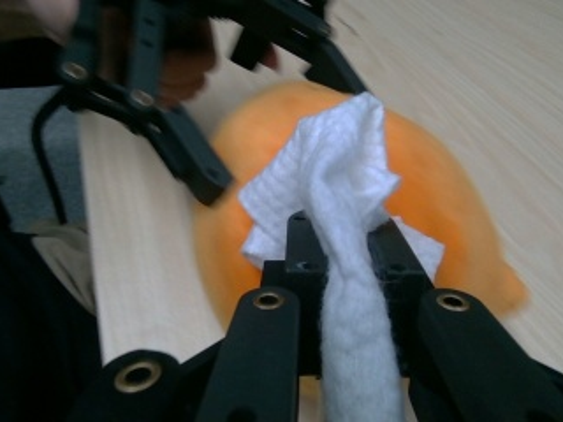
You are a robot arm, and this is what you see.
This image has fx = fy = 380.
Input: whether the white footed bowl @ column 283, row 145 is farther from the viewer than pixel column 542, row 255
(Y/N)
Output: I don't see any white footed bowl in this image.
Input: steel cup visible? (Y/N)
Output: N
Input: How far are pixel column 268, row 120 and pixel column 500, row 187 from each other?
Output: 18.2 centimeters
